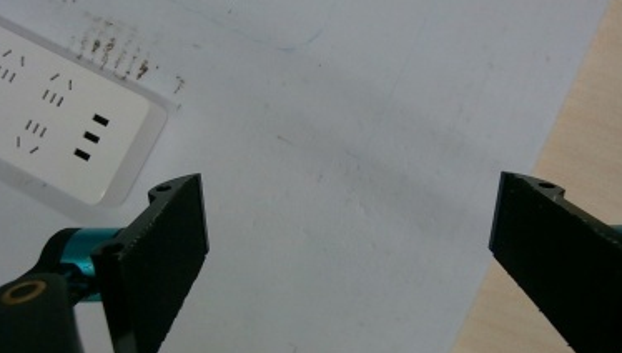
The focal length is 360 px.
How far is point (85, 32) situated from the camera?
0.295 metres

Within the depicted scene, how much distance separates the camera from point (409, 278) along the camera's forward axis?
26.9 cm

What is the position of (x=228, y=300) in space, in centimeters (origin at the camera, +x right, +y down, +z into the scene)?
(-6.2, 9.3, 27.3)

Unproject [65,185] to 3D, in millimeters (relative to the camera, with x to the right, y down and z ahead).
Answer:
(-175, 6, 256)

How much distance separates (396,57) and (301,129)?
0.308 ft

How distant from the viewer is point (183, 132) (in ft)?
0.936

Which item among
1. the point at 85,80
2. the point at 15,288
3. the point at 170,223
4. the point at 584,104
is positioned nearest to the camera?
the point at 15,288

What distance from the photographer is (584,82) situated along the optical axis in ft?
0.931

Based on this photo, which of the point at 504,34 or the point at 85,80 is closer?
the point at 85,80

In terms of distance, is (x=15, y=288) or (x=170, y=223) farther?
(x=170, y=223)

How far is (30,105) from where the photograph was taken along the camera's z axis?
26.2 centimetres

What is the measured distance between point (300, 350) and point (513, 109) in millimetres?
244

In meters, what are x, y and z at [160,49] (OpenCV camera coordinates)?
(-0.122, -0.104, 0.292)

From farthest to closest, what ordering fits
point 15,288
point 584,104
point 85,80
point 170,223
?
point 584,104, point 85,80, point 170,223, point 15,288

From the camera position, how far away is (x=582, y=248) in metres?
0.072

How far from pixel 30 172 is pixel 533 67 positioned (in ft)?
1.263

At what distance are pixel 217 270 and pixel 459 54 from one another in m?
0.253

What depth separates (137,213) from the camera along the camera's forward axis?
282 mm

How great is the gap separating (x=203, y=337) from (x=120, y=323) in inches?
9.09

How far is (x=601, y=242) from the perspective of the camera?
0.068 metres

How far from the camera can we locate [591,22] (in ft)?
0.920

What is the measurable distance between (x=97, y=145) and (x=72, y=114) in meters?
0.031

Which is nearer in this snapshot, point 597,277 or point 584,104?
point 597,277
